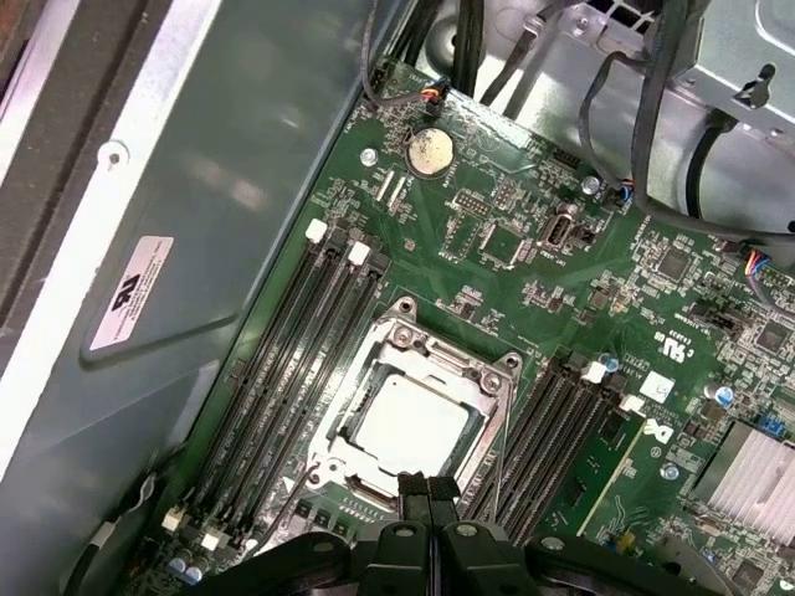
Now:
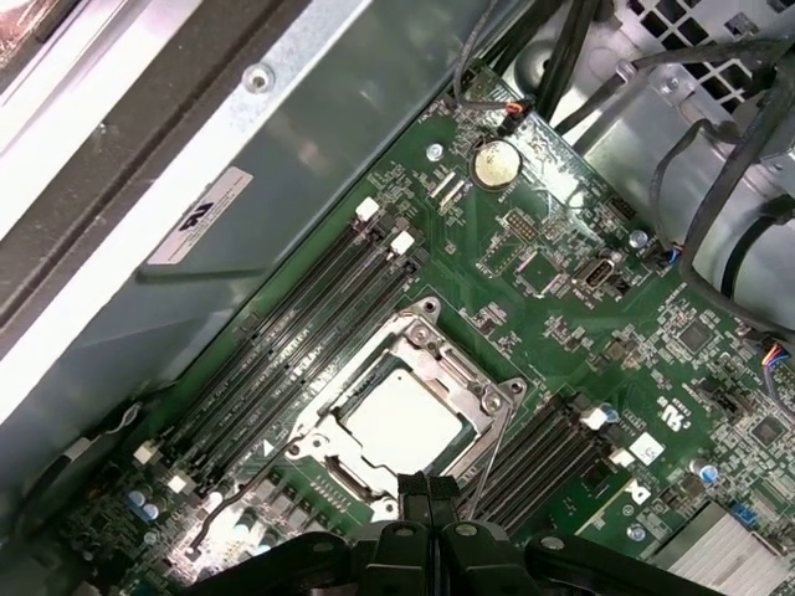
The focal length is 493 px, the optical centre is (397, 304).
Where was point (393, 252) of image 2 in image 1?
[353, 265]
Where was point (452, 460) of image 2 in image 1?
[468, 448]
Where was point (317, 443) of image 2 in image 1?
[334, 467]
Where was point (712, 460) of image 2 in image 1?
[725, 380]
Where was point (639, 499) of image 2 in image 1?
[663, 438]
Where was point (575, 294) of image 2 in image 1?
[544, 256]
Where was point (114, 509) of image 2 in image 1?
[161, 581]
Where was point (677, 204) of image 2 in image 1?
[621, 140]
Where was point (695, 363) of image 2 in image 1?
[681, 290]
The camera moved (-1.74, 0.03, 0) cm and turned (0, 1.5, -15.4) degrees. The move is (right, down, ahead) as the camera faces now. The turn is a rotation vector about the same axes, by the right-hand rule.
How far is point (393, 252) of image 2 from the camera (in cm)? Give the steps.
In image 1: (353, 265)
Lens distortion: small
Without the rotation = (353, 265) rotated by (0, -1.5, 15.4) degrees = (352, 253)
Shift in x = 352 - 393 = -41 px
Pixels from centre = 352 - 397 = -45 px
Depth = (focal length · move right - pixels from centre · move ahead) / shift = (493 · (-1.74) - (-45) · 0) / (-41) = (-857.82 - 0) / (-41) = -857.82 / (-41) = 20.9 cm
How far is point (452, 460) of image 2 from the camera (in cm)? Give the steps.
In image 1: (468, 448)
Lens distortion: small
Without the rotation = (468, 448) rotated by (0, -1.5, 15.4) degrees = (414, 460)
Shift in x = 414 - 452 = -38 px
Pixels from centre = 414 - 397 = 17 px
Depth = (focal length · move right - pixels from centre · move ahead) / shift = (493 · (-1.74) - 17 · 0) / (-38) = (-857.82 - 0) / (-38) = -857.82 / (-38) = 22.6 cm
